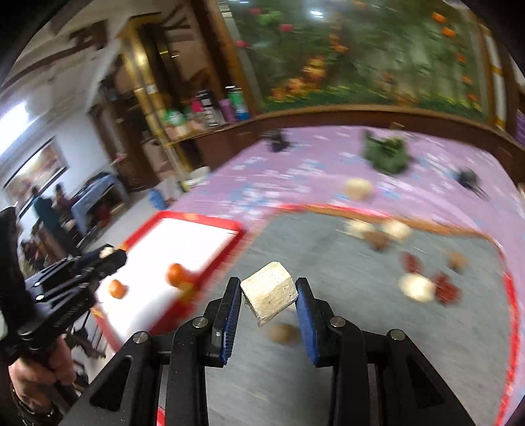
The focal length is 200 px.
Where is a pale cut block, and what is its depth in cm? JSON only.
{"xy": [269, 292], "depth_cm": 10.8}
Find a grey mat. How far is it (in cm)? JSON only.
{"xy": [306, 390], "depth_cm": 13.6}
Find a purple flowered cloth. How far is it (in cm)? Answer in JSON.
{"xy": [295, 183], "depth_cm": 40.8}
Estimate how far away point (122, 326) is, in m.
0.227
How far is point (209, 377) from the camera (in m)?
0.164
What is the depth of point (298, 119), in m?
1.258
